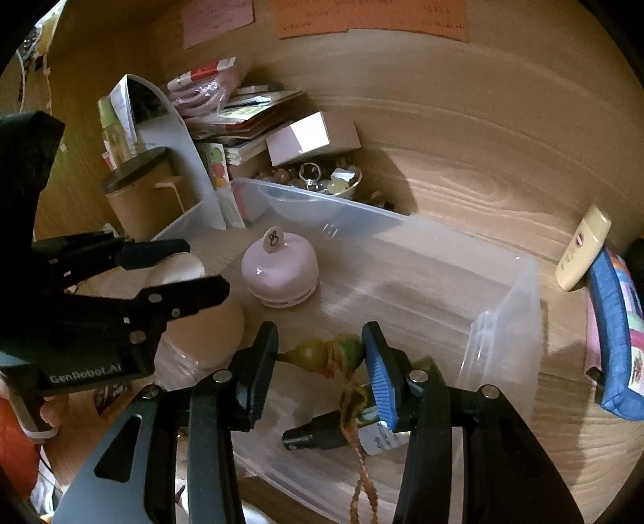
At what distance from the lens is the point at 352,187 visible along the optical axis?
22.7 cm

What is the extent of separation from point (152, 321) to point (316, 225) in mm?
166

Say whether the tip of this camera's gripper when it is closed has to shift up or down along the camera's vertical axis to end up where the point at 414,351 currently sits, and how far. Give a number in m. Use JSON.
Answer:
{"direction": "down", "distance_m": 0.024}

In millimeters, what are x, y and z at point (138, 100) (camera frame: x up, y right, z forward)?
(171, -184, 160)

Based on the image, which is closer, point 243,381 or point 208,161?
point 243,381

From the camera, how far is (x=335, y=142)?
205mm

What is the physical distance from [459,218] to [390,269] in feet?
0.397

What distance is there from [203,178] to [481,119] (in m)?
0.291

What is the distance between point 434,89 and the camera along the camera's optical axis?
0.173 metres

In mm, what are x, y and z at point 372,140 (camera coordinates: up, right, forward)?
(141, 61, 244)

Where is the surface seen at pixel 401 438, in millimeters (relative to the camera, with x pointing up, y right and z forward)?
(-81, 39, 92)

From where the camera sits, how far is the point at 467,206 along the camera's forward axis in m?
0.236

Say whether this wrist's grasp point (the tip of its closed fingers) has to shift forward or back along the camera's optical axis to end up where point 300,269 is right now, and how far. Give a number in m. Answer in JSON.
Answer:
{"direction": "forward", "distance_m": 0.052}

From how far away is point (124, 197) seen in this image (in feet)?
0.633

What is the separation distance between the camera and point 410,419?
6.2cm

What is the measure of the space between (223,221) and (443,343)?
0.261 m

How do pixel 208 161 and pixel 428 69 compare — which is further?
pixel 208 161

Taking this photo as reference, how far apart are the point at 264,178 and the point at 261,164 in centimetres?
1.8

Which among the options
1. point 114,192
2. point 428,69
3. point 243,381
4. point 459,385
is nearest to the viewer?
point 243,381

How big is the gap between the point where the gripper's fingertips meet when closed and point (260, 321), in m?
0.081

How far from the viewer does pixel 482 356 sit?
0.453 feet

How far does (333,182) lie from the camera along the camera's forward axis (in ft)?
0.740

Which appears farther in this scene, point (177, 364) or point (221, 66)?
point (221, 66)

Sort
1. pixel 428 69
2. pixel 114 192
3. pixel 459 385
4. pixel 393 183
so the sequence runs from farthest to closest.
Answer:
pixel 393 183 > pixel 114 192 > pixel 428 69 > pixel 459 385

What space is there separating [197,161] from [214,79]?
94 mm

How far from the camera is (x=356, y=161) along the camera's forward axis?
0.889 feet

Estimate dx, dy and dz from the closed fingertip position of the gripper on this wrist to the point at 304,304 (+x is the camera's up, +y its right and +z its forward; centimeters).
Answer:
(0.6, -1.2, 7.2)
